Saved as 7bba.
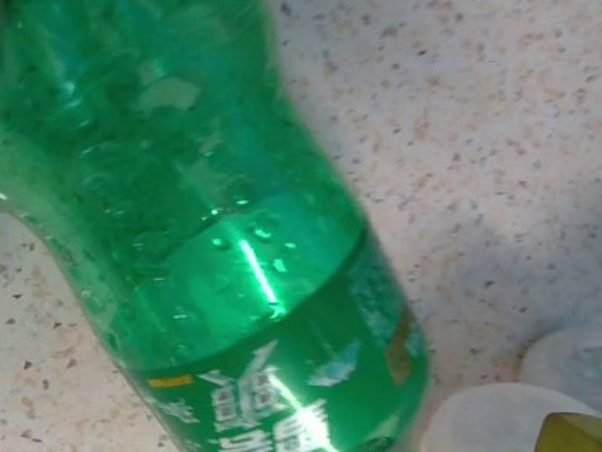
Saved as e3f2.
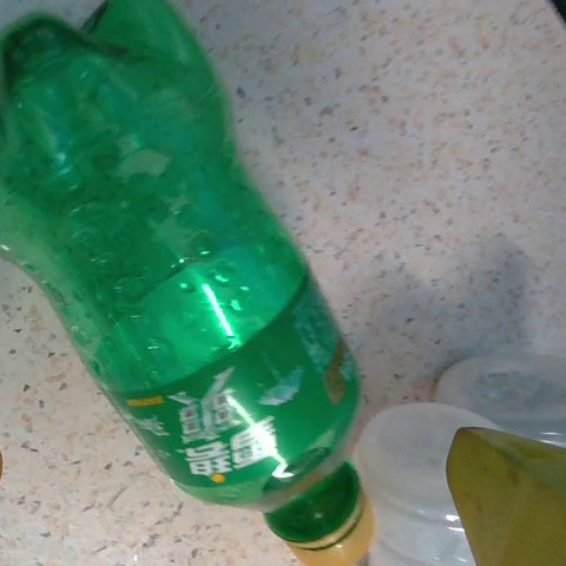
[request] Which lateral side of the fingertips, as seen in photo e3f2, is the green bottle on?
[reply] left
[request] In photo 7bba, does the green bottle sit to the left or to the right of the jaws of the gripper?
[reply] left
